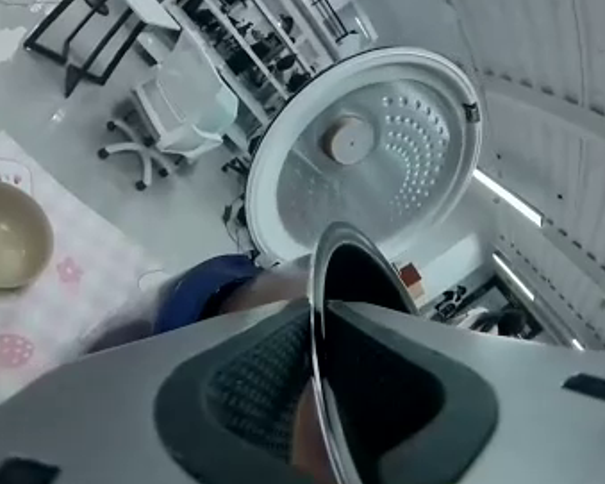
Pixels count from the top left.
For the surface at x=525, y=190 and the surface at x=509, y=72, whose distance to the camera is larger? Answer in a sentence.
Out of the surface at x=525, y=190 and the surface at x=509, y=72, the one further from the camera is the surface at x=525, y=190.
Depth reading at the surface at x=434, y=149? Answer in a sentence.
Along the camera's viewing axis, the surface at x=434, y=149 is 0.26m out.
camera to the surface at x=256, y=77 distance pls
Answer in a sentence.
The camera sees the surface at x=256, y=77 at a depth of 2.92m.
i need the depth for the surface at x=207, y=202
Answer in a sentence.
Looking through the camera, the surface at x=207, y=202 is about 2.17m away.
